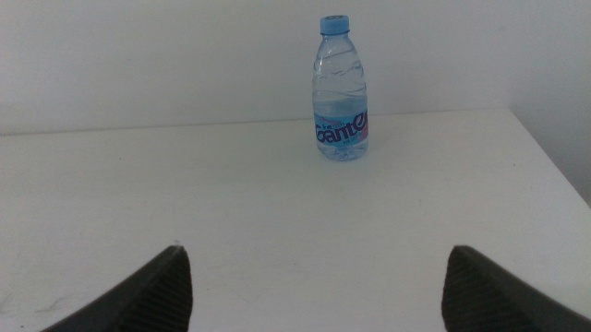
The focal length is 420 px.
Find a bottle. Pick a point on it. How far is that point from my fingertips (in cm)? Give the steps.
Where the fingertips would meet: pixel (318, 276), depth: about 11.9 cm
Bottle: pixel (339, 96), depth: about 47.2 cm
Ahead = object depth - fingertip depth = 47.2 - 11.9 = 35.3 cm
Right of the fingertips: about 4.3 cm
Down from the fingertips: about -11.0 cm
Distance = sqrt(ahead^2 + right^2 + down^2) = sqrt(35.3^2 + 4.3^2 + (-11.0)^2) = 37.2 cm
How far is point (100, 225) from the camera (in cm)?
44.3
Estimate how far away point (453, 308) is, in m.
0.11
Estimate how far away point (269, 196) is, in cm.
46.1
